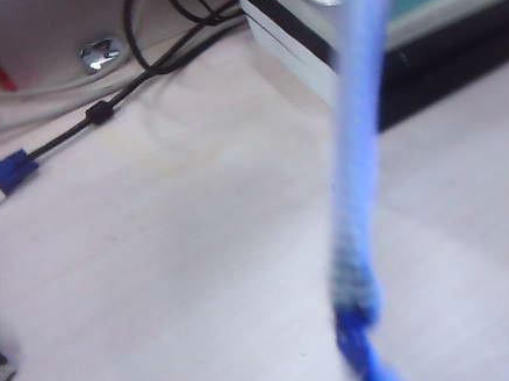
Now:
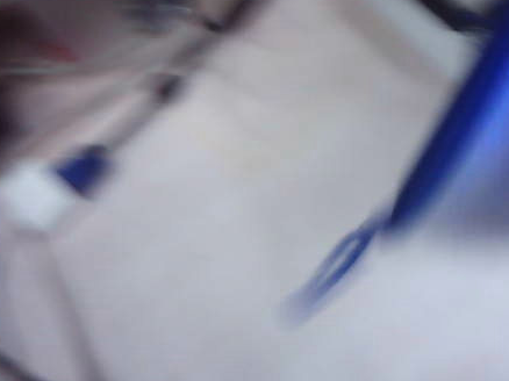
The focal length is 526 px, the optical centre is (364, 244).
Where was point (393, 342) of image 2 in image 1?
[278, 300]
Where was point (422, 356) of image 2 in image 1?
[302, 309]
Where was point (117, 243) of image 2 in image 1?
[33, 229]
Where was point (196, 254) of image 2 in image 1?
[108, 237]
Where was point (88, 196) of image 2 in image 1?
[10, 192]
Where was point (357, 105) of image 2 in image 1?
[262, 131]
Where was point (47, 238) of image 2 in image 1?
out of view
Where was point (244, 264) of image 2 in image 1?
[152, 244]
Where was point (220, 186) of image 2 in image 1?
[136, 186]
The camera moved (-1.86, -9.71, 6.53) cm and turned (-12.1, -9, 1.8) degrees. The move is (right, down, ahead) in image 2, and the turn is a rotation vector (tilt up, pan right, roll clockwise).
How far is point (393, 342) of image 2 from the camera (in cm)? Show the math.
Same point in image 1: (278, 300)
Lens distortion: small
Corrected for the turn = (278, 300) rotated by (12.1, 9, -1.8) degrees = (362, 190)
Shift in y = 190 - 342 = -152 px
Pixels from centre = 190 - 244 = -54 px
Depth = (focal length × move down - pixels from centre × move ahead) / shift = (526 × (-9.71) - (-54) × 6.53) / (-152) = (-5107.46 - (-352.62)) / (-152) = -4754.84 / (-152) = 31.3 cm
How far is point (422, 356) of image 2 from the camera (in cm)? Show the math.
Same point in image 1: (302, 309)
Lens distortion: small
Corrected for the turn = (302, 309) rotated by (12.1, 9, -1.8) degrees = (386, 198)
Shift in y = 198 - 356 = -158 px
Pixels from centre = 198 - 244 = -46 px
Depth = (focal length × move down - pixels from centre × move ahead) / shift = (526 × (-9.71) - (-46) × 6.53) / (-158) = (-5107.46 - (-300.38)) / (-158) = -4807.08 / (-158) = 30.4 cm
